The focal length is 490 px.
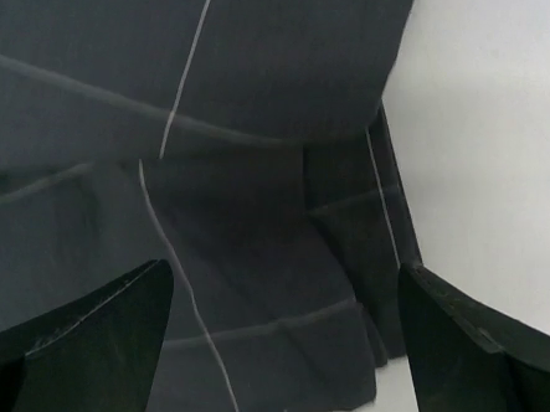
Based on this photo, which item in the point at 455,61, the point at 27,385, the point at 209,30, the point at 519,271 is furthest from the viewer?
the point at 519,271

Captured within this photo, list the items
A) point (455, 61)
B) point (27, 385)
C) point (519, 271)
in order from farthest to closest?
point (519, 271) → point (455, 61) → point (27, 385)

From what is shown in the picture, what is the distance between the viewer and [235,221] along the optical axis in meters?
0.229

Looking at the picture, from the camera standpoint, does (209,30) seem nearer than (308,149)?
Yes

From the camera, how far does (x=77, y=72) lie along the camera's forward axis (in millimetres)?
211

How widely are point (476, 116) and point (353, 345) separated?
130 millimetres

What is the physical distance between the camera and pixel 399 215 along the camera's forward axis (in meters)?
0.236

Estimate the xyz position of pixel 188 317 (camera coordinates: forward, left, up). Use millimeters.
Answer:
(237, 42, -54)

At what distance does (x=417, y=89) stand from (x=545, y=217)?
0.095 metres

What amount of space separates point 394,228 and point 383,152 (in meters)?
0.039

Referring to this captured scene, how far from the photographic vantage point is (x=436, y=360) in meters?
0.107

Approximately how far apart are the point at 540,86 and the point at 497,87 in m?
0.022

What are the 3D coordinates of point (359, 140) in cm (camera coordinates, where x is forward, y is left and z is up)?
(22.9, -4.0, 3.1)

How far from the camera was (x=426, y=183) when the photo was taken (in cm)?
23.5

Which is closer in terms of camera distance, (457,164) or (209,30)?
(209,30)

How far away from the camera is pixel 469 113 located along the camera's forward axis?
0.229 meters

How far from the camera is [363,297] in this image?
0.795 ft

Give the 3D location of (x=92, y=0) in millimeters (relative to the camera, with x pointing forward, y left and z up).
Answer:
(205, 75, 85)

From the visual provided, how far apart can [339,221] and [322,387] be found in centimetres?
9.0

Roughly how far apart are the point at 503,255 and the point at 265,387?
0.464 feet

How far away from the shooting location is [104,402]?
10.2cm

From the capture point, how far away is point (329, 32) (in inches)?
8.20

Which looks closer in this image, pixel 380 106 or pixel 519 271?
pixel 380 106
